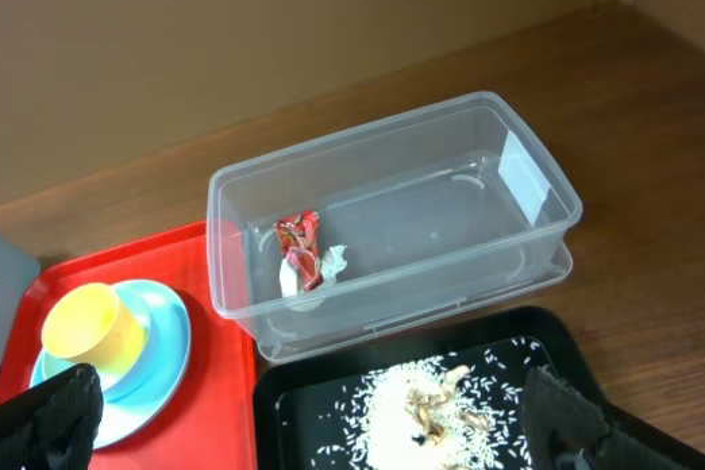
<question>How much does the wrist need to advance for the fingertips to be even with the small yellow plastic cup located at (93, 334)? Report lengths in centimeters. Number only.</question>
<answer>24.8</answer>
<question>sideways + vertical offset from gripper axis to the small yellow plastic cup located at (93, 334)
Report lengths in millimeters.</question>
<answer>left 200; down 185</answer>
